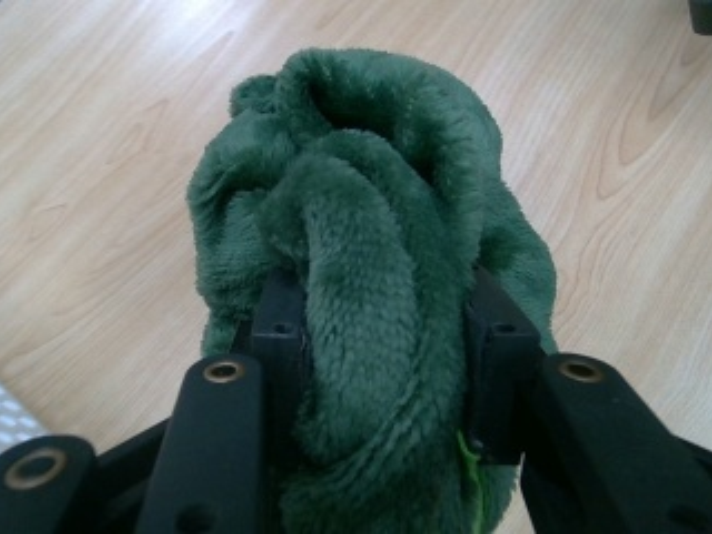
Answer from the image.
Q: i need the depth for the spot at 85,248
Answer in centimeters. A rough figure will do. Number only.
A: 29
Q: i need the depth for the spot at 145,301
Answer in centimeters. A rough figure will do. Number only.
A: 28
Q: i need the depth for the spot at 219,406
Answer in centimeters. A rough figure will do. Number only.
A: 6
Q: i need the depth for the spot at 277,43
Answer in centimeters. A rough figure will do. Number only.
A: 34
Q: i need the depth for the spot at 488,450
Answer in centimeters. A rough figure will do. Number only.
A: 8
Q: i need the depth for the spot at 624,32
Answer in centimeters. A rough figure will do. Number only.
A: 33
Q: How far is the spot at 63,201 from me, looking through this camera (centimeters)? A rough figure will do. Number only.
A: 30
